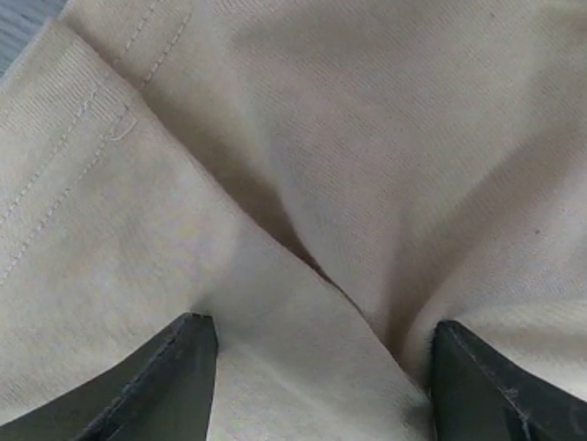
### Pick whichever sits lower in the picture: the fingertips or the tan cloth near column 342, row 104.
the fingertips

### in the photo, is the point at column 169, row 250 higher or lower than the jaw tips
higher

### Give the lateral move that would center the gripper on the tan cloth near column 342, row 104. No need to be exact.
5 millimetres to the right

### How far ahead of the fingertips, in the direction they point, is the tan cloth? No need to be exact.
26 millimetres

